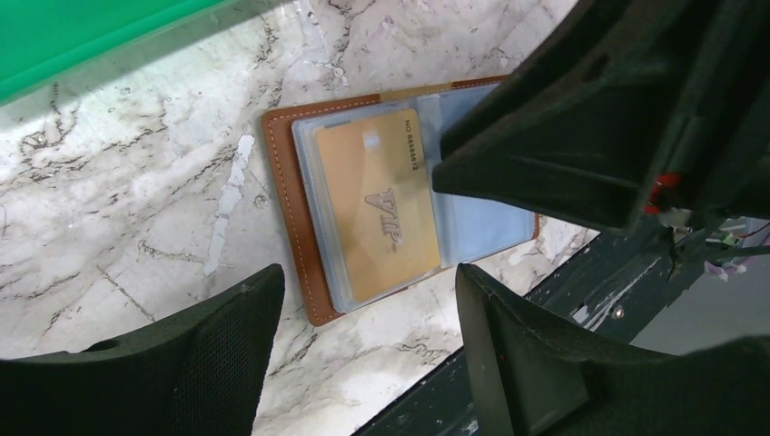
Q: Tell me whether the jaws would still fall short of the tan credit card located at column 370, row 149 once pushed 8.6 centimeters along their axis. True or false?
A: false
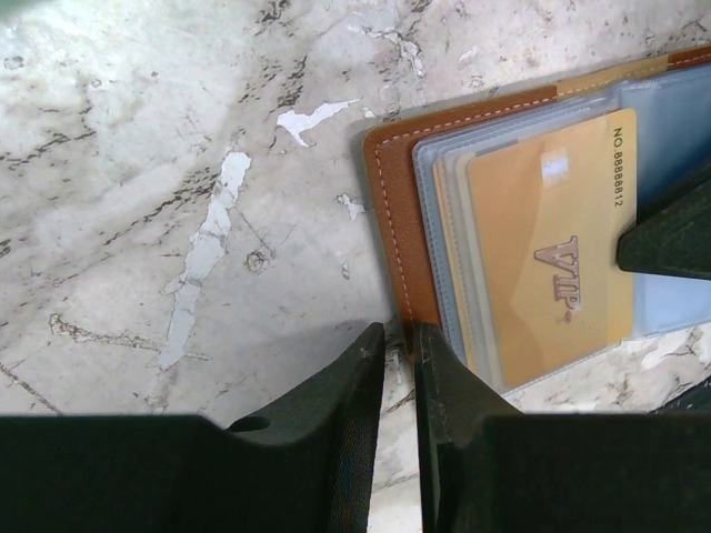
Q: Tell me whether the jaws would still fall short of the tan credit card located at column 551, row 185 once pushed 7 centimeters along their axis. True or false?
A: false
